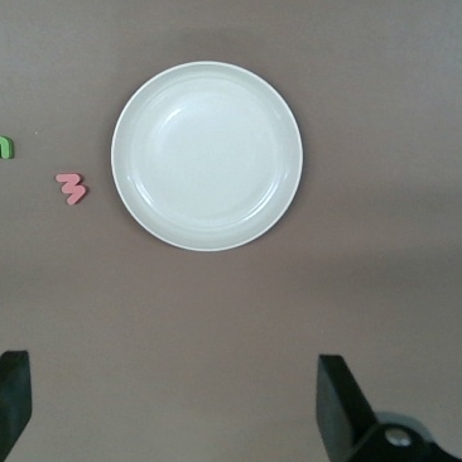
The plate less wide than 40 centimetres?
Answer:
yes
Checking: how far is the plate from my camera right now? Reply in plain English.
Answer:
I'd say 52.4 centimetres.
